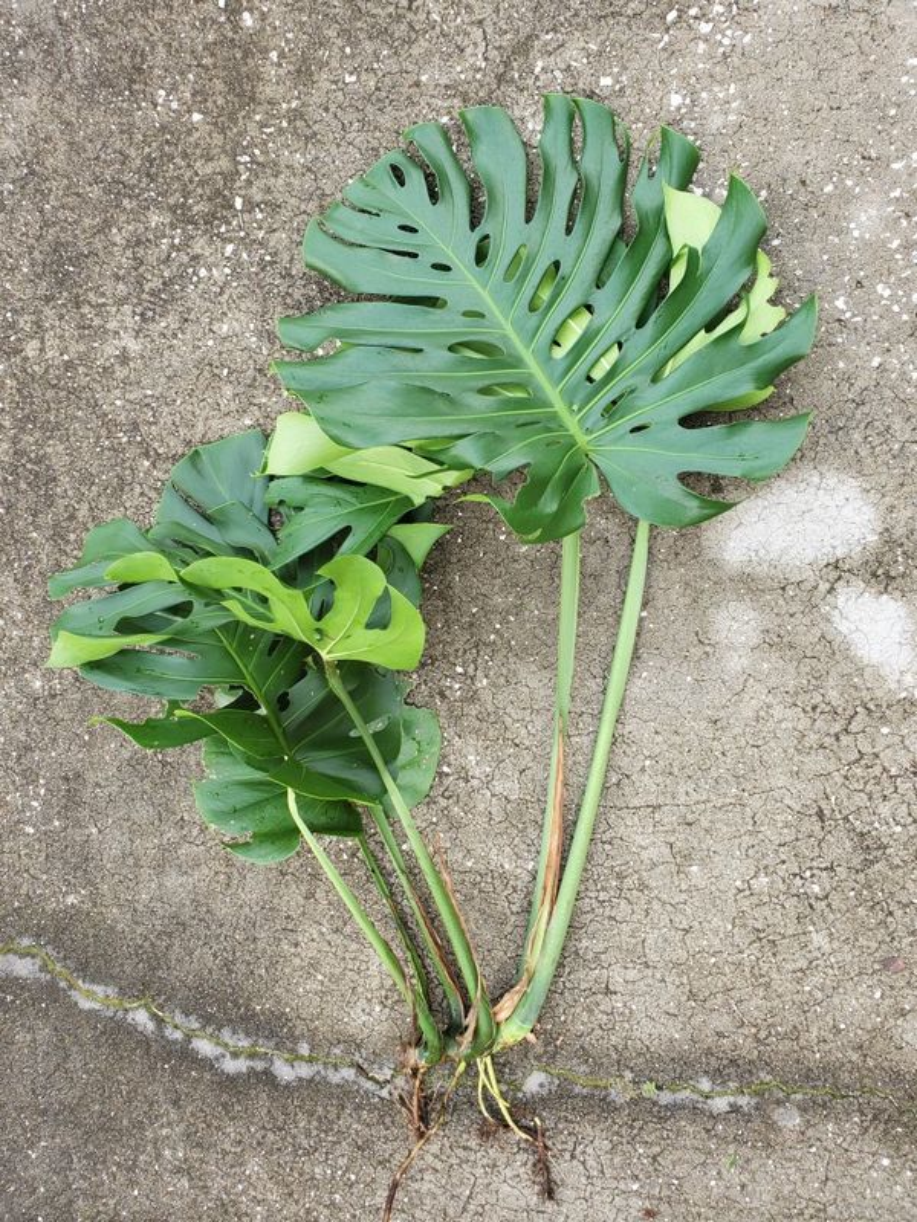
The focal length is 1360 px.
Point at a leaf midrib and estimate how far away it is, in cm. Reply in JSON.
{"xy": [514, 338], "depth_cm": 110.4}
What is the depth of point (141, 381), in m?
1.271
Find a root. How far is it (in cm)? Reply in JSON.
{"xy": [515, 1125], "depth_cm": 121.8}
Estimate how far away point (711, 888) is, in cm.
119.6
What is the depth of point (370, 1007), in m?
1.267
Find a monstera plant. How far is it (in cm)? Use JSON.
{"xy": [366, 462], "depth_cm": 109.8}
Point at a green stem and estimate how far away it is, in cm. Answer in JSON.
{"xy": [587, 805], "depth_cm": 116.7}
